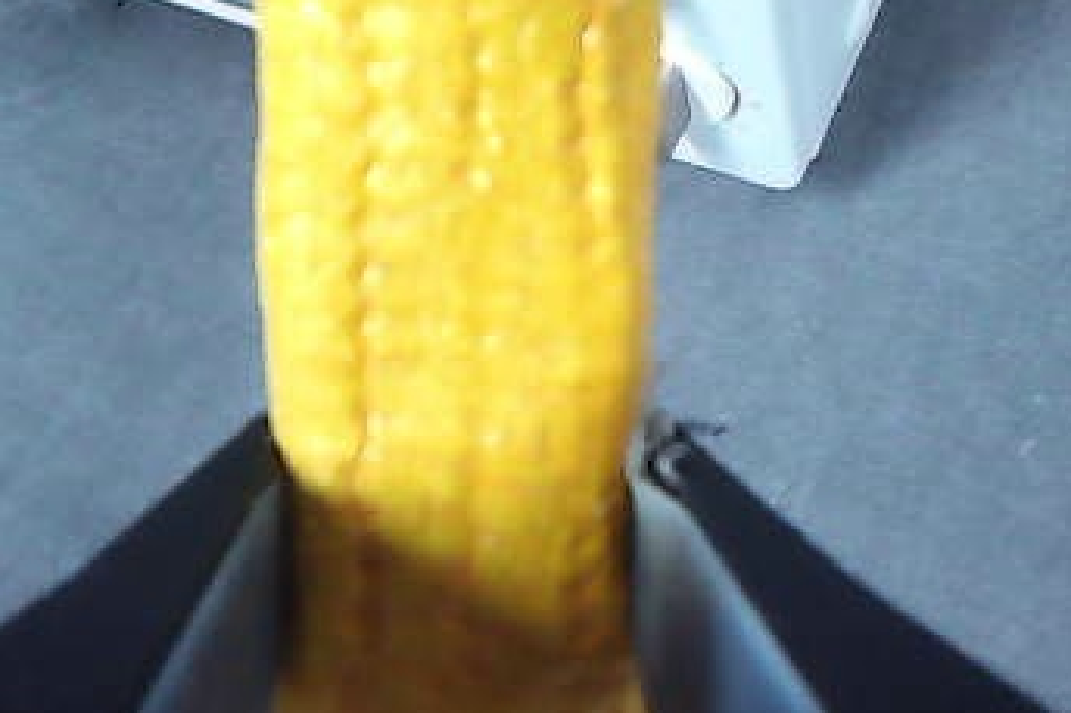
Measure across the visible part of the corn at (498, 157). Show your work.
True size ≈ 3.3 cm
Edge pixels: (260, 161), (653, 156)
Size in pixels = √((653 - 260)² + (161 - 156)²) = 393 px
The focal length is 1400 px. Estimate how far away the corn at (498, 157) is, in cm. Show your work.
Distance from the camera = focal length · true size / size in pixels = 1400 · 3.3 / 393 = 11.8 cm
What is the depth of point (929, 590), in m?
0.380
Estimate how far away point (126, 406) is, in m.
0.466
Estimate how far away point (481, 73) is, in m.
0.111
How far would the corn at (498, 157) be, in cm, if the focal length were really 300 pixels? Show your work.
Distance from the camera = focal length · true size / size in pixels = 300 · 3.3 / 393 = 2.5 cm
